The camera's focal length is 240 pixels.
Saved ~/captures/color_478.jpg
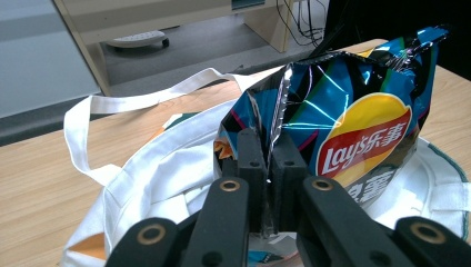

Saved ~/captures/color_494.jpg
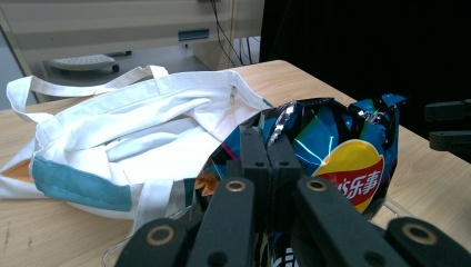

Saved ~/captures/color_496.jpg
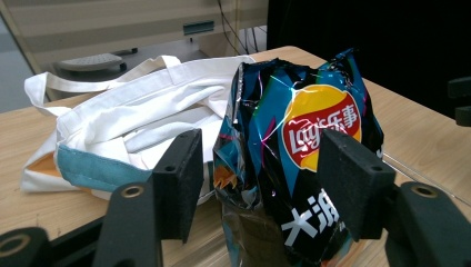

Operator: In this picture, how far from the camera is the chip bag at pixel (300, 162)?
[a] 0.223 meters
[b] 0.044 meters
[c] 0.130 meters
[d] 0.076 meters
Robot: [c]
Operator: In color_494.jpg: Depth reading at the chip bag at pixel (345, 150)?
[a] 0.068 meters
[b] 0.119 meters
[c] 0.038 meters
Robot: [b]
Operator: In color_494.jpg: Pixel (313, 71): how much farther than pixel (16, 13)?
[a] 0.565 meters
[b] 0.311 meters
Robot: [a]
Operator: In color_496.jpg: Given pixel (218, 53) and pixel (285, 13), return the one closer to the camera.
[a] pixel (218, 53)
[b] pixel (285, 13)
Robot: [b]
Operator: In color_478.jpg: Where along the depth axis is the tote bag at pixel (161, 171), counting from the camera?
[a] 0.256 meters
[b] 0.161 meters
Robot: [a]
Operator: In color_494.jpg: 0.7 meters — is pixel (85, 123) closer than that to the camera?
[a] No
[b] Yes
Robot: [b]
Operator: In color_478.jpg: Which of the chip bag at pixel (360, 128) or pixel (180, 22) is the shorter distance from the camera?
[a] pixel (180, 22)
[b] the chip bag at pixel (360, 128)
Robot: [b]
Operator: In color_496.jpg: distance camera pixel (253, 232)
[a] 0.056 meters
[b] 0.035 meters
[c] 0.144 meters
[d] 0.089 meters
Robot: [c]
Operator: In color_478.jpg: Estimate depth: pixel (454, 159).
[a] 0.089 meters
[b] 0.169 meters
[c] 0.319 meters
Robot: [c]
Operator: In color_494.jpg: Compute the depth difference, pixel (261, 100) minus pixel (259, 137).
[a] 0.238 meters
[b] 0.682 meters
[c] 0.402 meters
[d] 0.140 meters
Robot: [a]
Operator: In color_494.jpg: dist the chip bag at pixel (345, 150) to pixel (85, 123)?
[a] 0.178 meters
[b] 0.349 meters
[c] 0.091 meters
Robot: [b]
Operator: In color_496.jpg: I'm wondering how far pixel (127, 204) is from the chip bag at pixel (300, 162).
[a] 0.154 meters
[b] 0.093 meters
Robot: [b]
